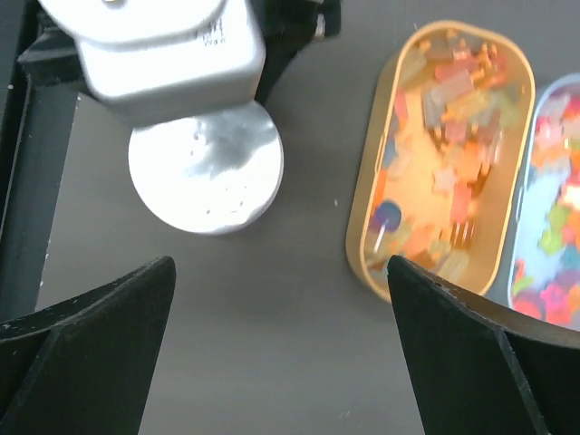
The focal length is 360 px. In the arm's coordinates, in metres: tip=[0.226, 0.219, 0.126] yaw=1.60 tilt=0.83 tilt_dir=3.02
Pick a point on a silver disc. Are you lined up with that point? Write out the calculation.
Silver disc: pixel (206, 171)
Spot straight below the gripper: (257, 239)
Offset right in the picture: about -0.033 m
Offset up in the picture: about 0.044 m
Picture right, in the arm's axes = (cos(yaw), sin(yaw)) = (cos(1.60), sin(1.60)) = (-0.029, 1.000)
Picture up, in the arm's axes = (-sin(yaw), cos(yaw)) = (-1.000, -0.029)
Move = offset right * picture right + offset up * picture up = -0.033 * (-0.029, 1.000) + 0.044 * (-1.000, -0.029) = (-0.043, -0.034) m
New position = tip + move = (0.226, 0.219) + (-0.043, -0.034) = (0.183, 0.185) m
Length of the move = sqrt((-0.043)^2 + (-0.034)^2) = 0.055 m
Lined up (within 0.02 m)? 0.055 >= 0.02, so no
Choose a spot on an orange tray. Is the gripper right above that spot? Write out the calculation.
Orange tray: pixel (456, 94)
Spot straight below the gripper: (257, 239)
Offset right in the picture: about 0.141 m
Offset up in the picture: about 0.107 m
Picture right, in the arm's axes = (cos(yaw), sin(yaw)) = (cos(1.60), sin(1.60)) = (-0.029, 1.000)
Picture up, in the arm's axes = (-sin(yaw), cos(yaw)) = (-1.000, -0.029)
Move = offset right * picture right + offset up * picture up = 0.141 * (-0.029, 1.000) + 0.107 * (-1.000, -0.029) = (-0.111, 0.138) m
New position = tip + move = (0.226, 0.219) + (-0.111, 0.138) = (0.115, 0.357) m
Length of the move = sqrt((-0.111)^2 + 0.138^2) = 0.177 m
Lined up (within 0.02 m)? 0.177 >= 0.02, so no
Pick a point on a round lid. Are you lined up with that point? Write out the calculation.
Round lid: pixel (101, 22)
Spot straight below the gripper: (257, 239)
Offset right in the picture: about -0.049 m
Offset up in the picture: about 0.067 m
Picture right, in the arm's axes = (cos(yaw), sin(yaw)) = (cos(1.60), sin(1.60)) = (-0.029, 1.000)
Picture up, in the arm's axes = (-sin(yaw), cos(yaw)) = (-1.000, -0.029)
Move = offset right * picture right + offset up * picture up = -0.049 * (-0.029, 1.000) + 0.067 * (-1.000, -0.029) = (-0.066, -0.051) m
New position = tip + move = (0.226, 0.219) + (-0.066, -0.051) = (0.160, 0.168) m
Length of the move = sqrt((-0.066)^2 + (-0.051)^2) = 0.083 m
Lined up (within 0.02 m)? 0.083 >= 0.02, so no
